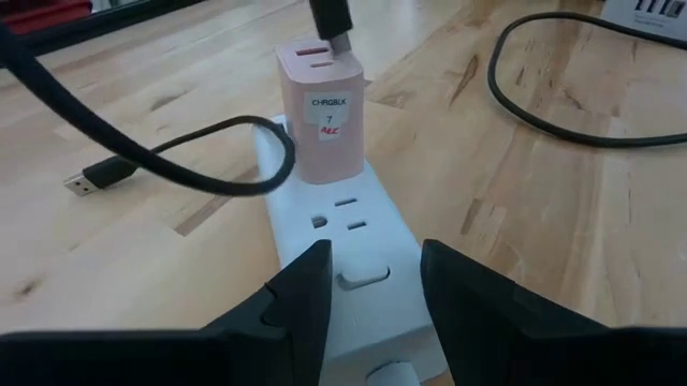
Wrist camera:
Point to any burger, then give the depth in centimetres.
I can't see the burger here.
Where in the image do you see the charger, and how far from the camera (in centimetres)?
[322, 118], 12.4 centimeters
